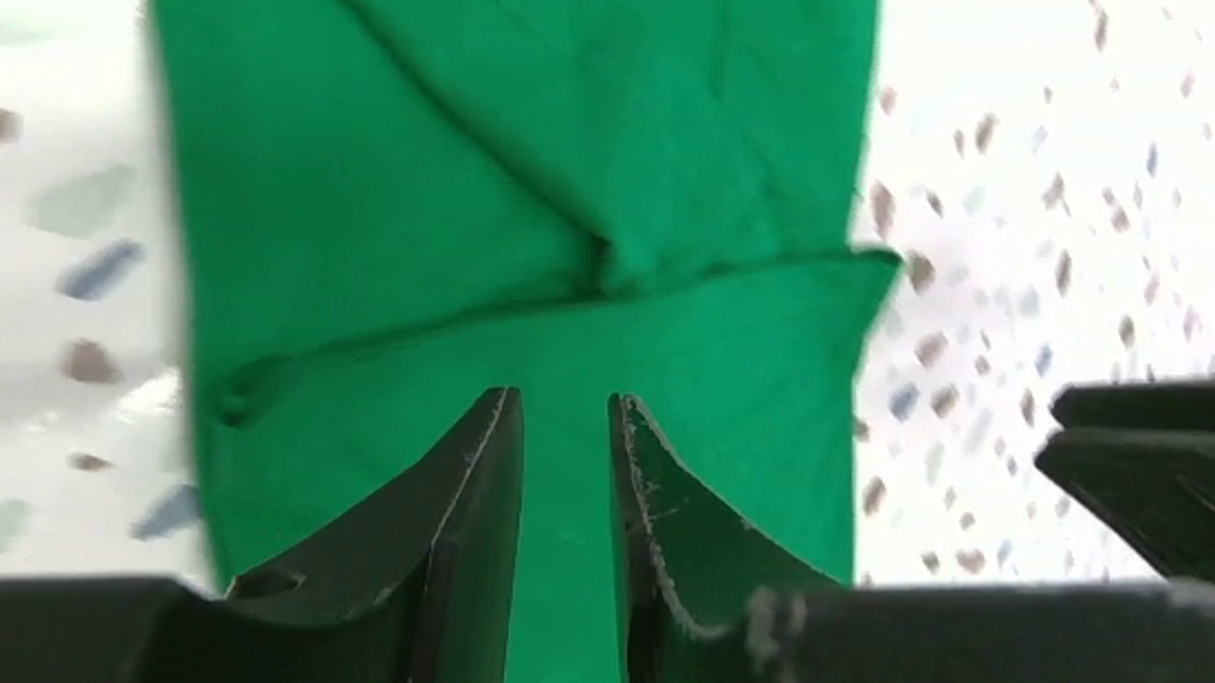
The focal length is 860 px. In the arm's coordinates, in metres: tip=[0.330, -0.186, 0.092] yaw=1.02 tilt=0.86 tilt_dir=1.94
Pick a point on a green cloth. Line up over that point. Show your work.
Green cloth: pixel (516, 3)
Spot straight below the gripper: (390, 314)
Gap right in the image: about 0.037 m
Gap up in the image: about 0.077 m
Image right, in the arm's axes = (cos(yaw), sin(yaw)) = (cos(1.02), sin(1.02)) = (0.523, 0.852)
Image up, in the arm's axes = (-sin(yaw), cos(yaw)) = (-0.852, 0.523)
Move = gap right * image right + gap up * image up = 0.037 * (0.523, 0.852) + 0.077 * (-0.852, 0.523) = (-0.046, 0.072) m
Target = tip + move = (0.330, -0.186) + (-0.046, 0.072) = (0.284, -0.114) m
Length of the move = sqrt((-0.046)^2 + 0.072^2) = 0.085 m
Already lined up (within 0.02 m)? 0.085 >= 0.02, so no
